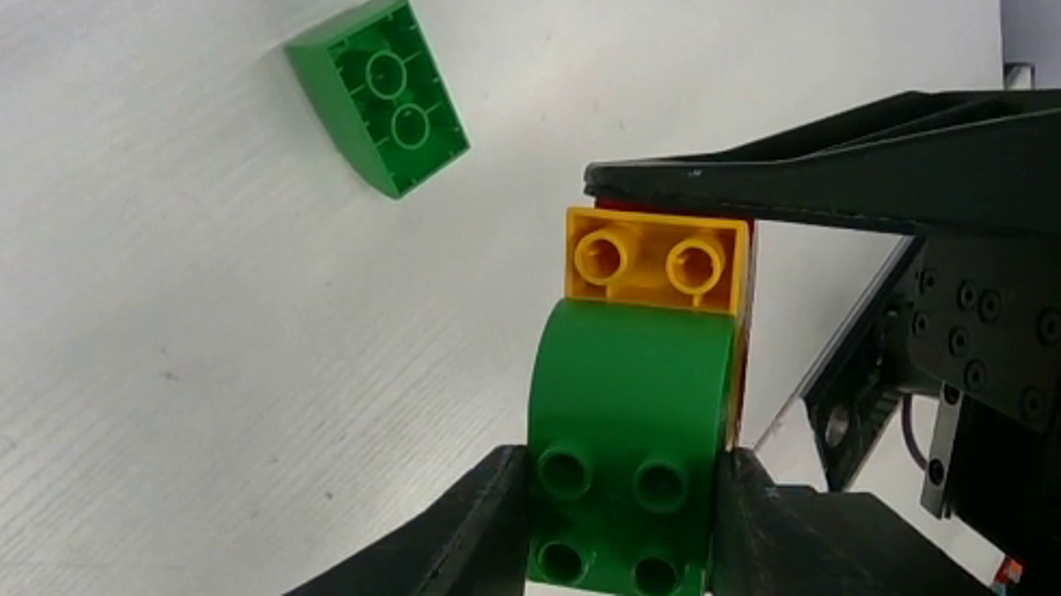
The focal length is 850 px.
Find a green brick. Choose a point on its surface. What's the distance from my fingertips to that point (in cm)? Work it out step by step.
Where the fingertips would meet: pixel (610, 468), depth ≈ 14.9 cm
Green brick: pixel (364, 65), depth ≈ 23.2 cm
Forward = object depth - fingertip depth = 23.2 - 14.9 = 8.3 cm
Right of the fingertips ≈ -7.1 cm
Down from the fingertips ≈ -10.1 cm
Distance = sqrt(forward^2 + right^2 + down^2) = sqrt(8.3^2 + (-7.1)^2 + (-10.1)^2) = 14.9 cm
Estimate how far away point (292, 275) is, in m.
0.251
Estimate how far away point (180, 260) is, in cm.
22.5
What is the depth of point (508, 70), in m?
0.295
